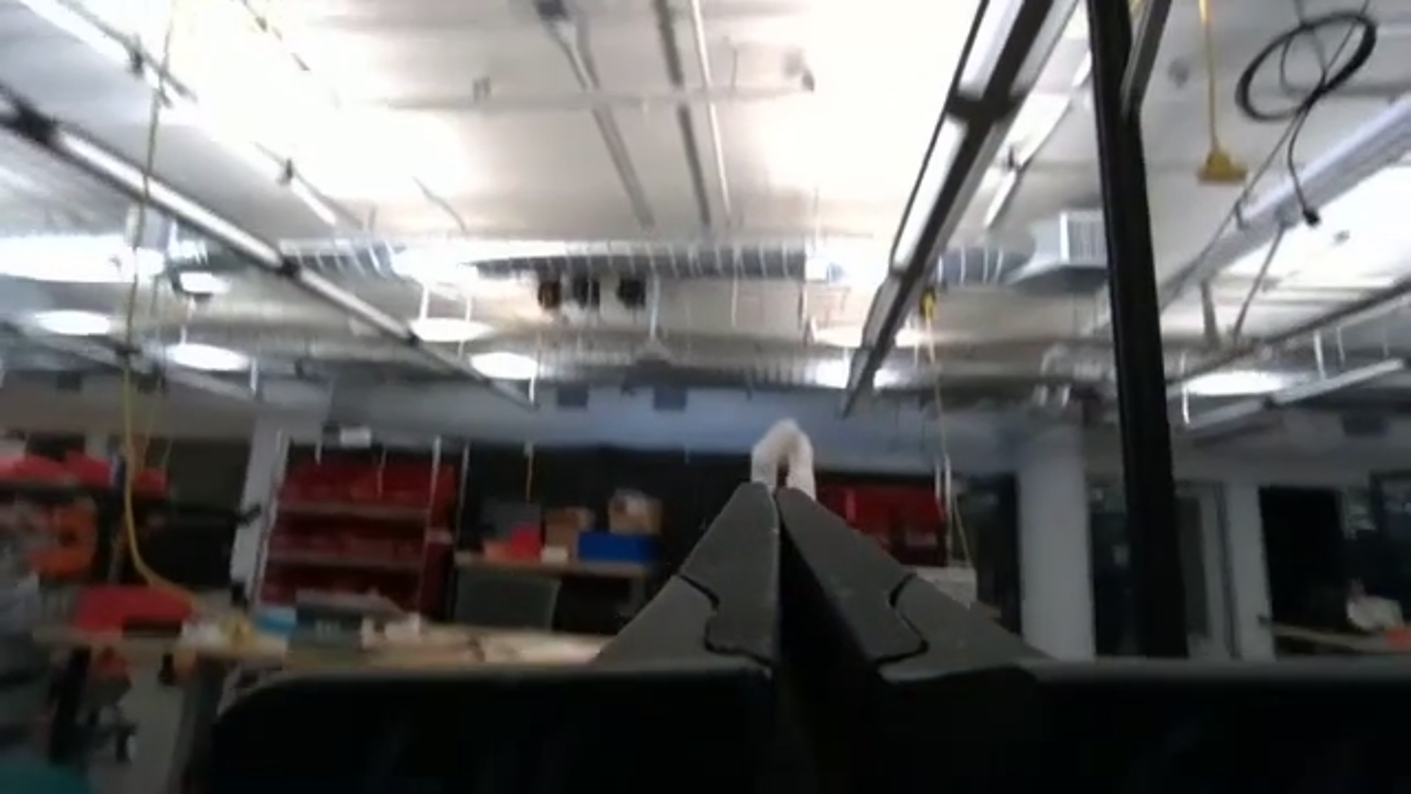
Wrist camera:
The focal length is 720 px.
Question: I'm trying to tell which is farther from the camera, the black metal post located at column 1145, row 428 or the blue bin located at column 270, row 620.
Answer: the blue bin

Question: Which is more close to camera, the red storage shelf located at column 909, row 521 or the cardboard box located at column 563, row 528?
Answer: The closer one is the red storage shelf.

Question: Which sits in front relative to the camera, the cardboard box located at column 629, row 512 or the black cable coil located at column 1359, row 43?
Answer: The black cable coil sits closer.

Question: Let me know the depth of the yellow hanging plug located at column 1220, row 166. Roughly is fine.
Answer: Around 67 inches.

